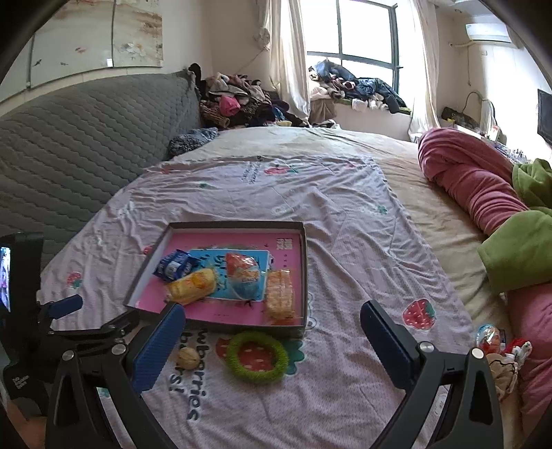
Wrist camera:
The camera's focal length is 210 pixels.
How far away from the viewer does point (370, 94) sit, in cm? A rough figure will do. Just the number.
200
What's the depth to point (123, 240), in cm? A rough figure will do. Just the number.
45
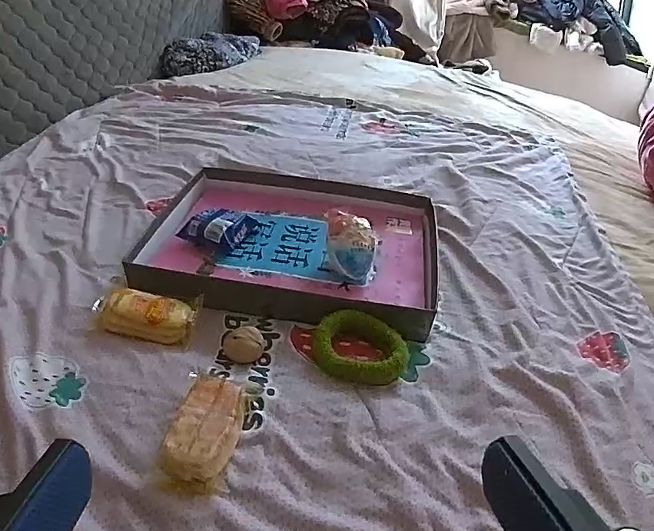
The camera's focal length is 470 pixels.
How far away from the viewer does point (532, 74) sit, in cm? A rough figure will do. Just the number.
254
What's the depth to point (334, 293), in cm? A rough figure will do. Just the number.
47
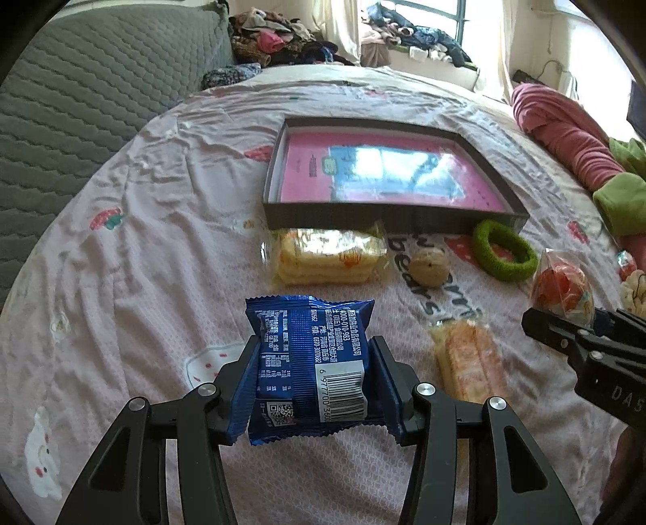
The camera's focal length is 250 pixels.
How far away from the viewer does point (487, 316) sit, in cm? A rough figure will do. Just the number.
17
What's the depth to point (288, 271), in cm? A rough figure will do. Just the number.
18
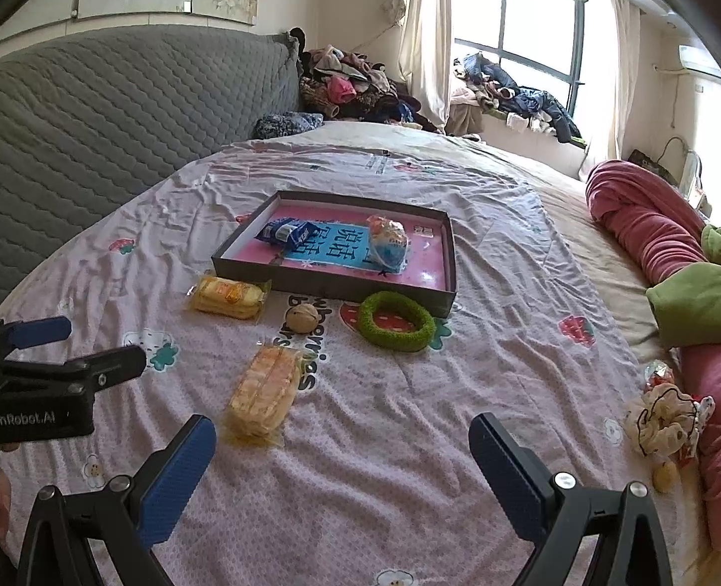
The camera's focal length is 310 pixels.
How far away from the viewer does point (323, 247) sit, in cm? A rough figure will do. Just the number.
43
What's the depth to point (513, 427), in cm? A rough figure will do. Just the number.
23
